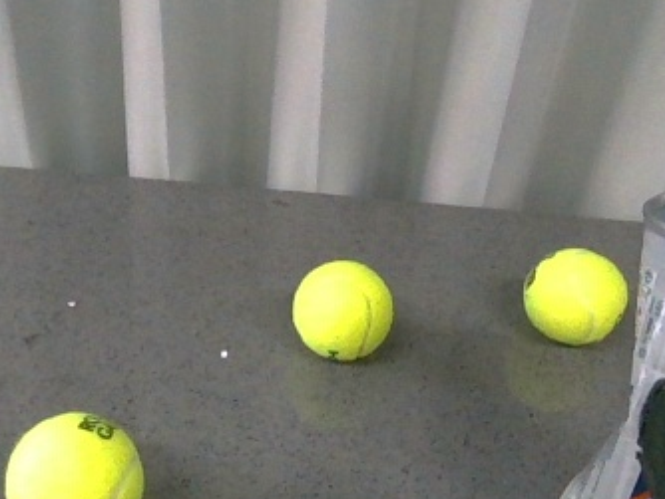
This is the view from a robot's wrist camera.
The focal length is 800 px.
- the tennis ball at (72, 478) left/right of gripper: left
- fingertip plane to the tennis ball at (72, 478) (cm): 19
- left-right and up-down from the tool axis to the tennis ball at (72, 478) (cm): left: 9, then down: 21
